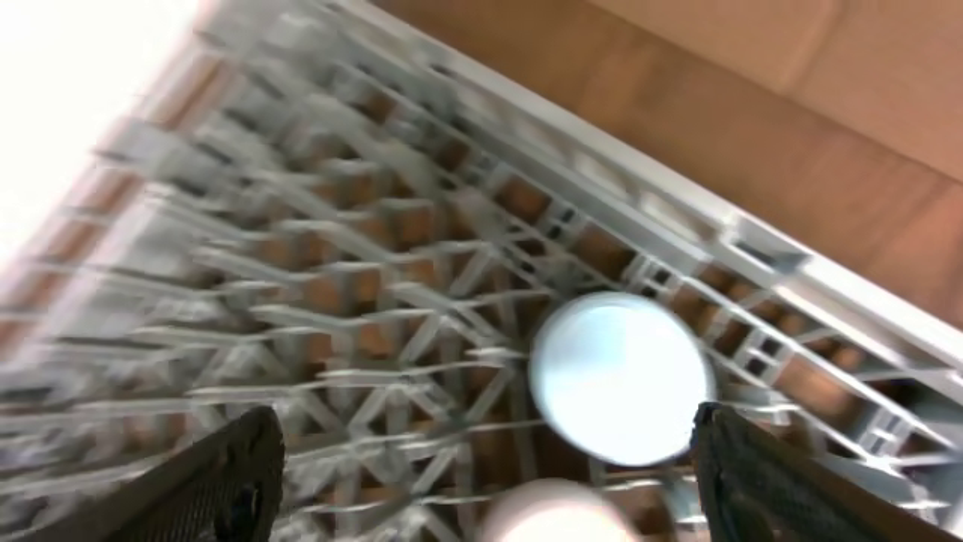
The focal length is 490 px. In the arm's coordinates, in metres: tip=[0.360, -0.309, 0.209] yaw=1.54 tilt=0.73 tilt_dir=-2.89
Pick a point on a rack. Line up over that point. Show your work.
Rack: at (301, 301)
Spot straight below the gripper: (563, 419)
Gap right in the picture ≈ -0.175 m
Gap up in the picture ≈ 0.076 m
Picture right, in the arm's axes = (cos(yaw), sin(yaw)) = (cos(1.54), sin(1.54)) = (0.031, 1.000)
Picture up, in the arm's axes = (-sin(yaw), cos(yaw)) = (-1.000, 0.031)
Move = gap right · picture right + gap up · picture up = -0.175 · (0.031, 1.000) + 0.076 · (-1.000, 0.031) = (-0.081, -0.173) m
New position = tip + move = (0.360, -0.309) + (-0.081, -0.173) = (0.279, -0.482) m
Distance to move = √((-0.081)² + (-0.173)²) = 0.191 m
Lined up before the move (within 0.02 m)? 0.191 ≥ 0.02, so no
